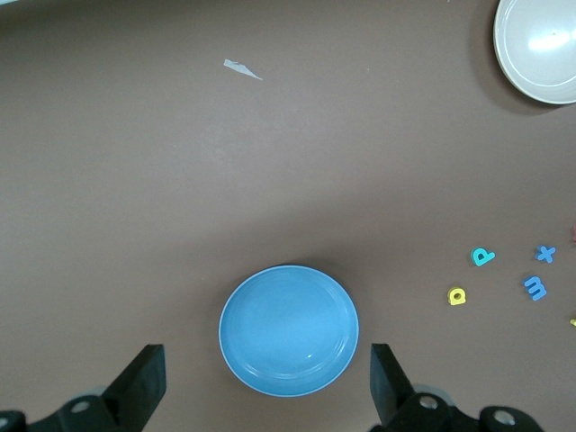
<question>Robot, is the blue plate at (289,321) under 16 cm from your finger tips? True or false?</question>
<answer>false</answer>
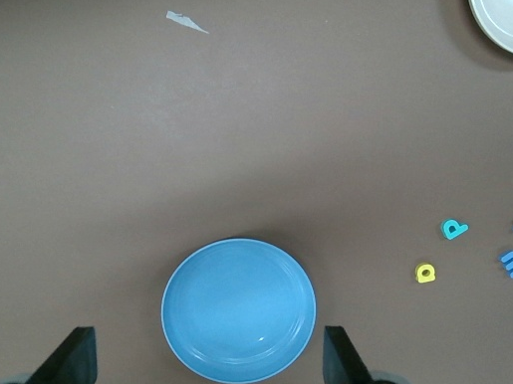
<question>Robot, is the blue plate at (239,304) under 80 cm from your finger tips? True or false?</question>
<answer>true</answer>
